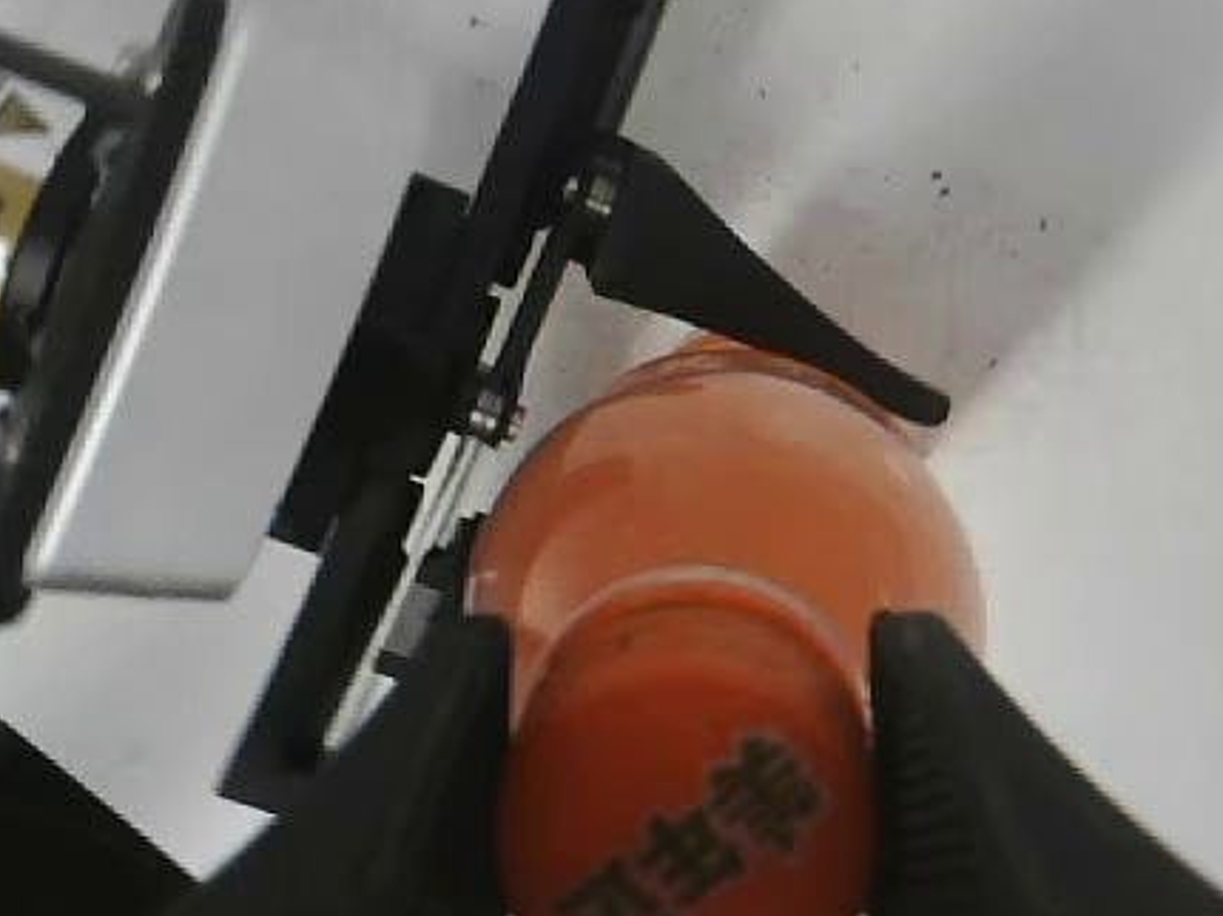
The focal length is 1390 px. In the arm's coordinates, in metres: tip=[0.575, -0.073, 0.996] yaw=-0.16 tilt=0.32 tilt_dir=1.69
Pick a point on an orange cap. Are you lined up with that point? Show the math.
Orange cap: at (689, 834)
Going straight down, the gripper lands at: (695, 726)
Error right in the picture ≈ 0.000 m
Error up in the picture ≈ -0.002 m
Picture right, in the arm's axes = (cos(yaw), sin(yaw)) = (cos(-0.16), sin(-0.16)) = (0.987, -0.159)
Picture up, in the arm's axes = (-sin(yaw), cos(yaw)) = (0.159, 0.987)
Move = error right · picture right + error up · picture up = 0.000 · (0.987, -0.159) + (-0.002) · (0.159, 0.987) = (0.000, -0.002) m
New position = tip + move = (0.575, -0.073) + (0.000, -0.002) = (0.575, -0.075) m
Distance to move = √(0.000² + (-0.002)²) = 0.002 m
Lined up (within 0.02 m)? 0.002 < 0.02, so yes
